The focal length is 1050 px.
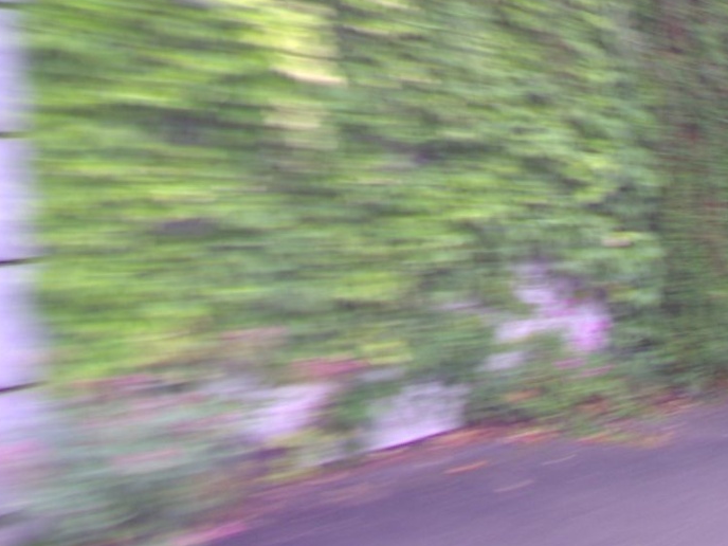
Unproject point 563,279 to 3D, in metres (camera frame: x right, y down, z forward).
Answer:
(1.03, 0.02, 5.59)

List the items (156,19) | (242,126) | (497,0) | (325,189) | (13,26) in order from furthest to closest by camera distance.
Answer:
1. (497,0)
2. (325,189)
3. (242,126)
4. (156,19)
5. (13,26)

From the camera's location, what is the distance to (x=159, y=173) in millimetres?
3729

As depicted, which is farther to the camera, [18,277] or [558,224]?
[558,224]

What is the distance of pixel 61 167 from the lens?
3.48 m

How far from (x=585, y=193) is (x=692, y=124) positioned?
1005 mm

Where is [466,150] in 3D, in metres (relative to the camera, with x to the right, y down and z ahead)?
(0.47, -0.54, 4.84)

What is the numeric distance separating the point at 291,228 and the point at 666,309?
2.85m

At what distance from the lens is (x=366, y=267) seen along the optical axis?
14.4 feet

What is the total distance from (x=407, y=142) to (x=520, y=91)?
28.4 inches

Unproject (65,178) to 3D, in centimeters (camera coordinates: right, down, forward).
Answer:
(-102, -31, 352)

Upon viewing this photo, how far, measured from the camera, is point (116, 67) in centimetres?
359

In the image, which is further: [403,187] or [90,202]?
[403,187]

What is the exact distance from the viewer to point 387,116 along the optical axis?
4411 millimetres

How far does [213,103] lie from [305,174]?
0.57 meters

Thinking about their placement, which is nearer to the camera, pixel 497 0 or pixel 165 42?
pixel 165 42

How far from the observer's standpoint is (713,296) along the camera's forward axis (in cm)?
590

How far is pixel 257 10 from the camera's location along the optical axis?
12.4 ft

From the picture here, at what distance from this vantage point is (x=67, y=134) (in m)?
3.47

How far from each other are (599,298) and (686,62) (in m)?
1.31

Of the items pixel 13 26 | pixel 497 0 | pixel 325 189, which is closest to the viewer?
pixel 13 26

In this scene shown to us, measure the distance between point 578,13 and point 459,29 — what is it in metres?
0.96

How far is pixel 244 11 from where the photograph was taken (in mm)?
3706
